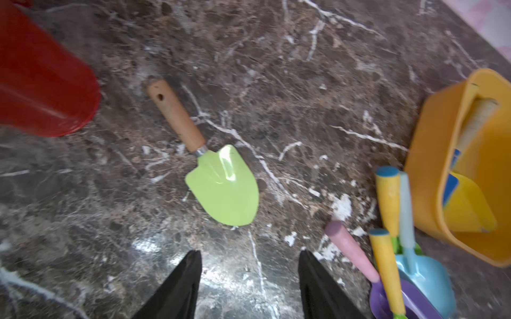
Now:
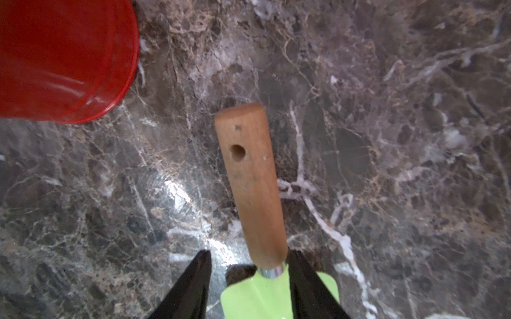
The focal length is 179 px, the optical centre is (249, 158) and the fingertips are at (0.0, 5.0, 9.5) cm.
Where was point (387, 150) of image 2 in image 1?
[230, 86]
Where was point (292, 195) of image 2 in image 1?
[200, 121]
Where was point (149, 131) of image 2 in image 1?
[117, 120]
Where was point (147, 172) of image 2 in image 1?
[123, 141]
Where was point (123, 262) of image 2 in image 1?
[126, 198]
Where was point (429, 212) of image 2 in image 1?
[259, 104]
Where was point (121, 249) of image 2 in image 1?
[122, 190]
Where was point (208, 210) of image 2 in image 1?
[163, 146]
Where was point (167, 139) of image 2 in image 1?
[128, 120]
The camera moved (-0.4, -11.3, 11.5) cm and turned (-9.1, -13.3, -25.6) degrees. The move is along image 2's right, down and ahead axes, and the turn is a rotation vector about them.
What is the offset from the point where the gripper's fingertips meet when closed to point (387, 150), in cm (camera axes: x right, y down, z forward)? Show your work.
Match in image 1: (230, 86)
Lens distortion: small, but non-square pixels can throw off triangulation
Depth by eye: about 10.6 cm
Right of the camera = (x - centre x) * depth / focal length = (387 - 249) * 10.6 / 179 = 8.2 cm
Down from the camera = (y - centre y) * depth / focal length = (150 - 158) * 10.6 / 179 = -0.5 cm
From the fingertips = (right, down, depth) - fingertips = (8.2, -0.5, 10.6) - (0.0, 5.0, 9.5) = (8.2, -5.5, 1.1) cm
Between the fingers? no
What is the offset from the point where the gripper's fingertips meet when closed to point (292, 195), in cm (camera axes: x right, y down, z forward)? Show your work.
Match in image 1: (200, 121)
Lens distortion: small
With the camera's turn undone = (200, 121) rotated by (9.1, 13.3, 25.6) degrees = (268, 83)
Parallax in y = 83 - 195 = -112 px
Pixels from centre = 83 - 158 = -75 px
Depth = (focal length * move down - pixels from centre * move ahead) / parallax = (179 * (-11.3) - (-75) * 11.5) / (-112) = (-2022.7 - (-862.5)) / (-112) = -1160.2 / (-112) = 10.4 cm
Right of the camera = (x - centre x) * depth / focal length = (292 - 249) * 10.4 / 179 = 2.5 cm
Down from the camera = (y - centre y) * depth / focal length = (195 - 158) * 10.4 / 179 = 2.1 cm
From the fingertips = (right, down, depth) - fingertips = (2.5, 2.1, 10.4) - (0.0, 5.0, 9.5) = (2.5, -2.9, 0.9) cm
Between the fingers? no
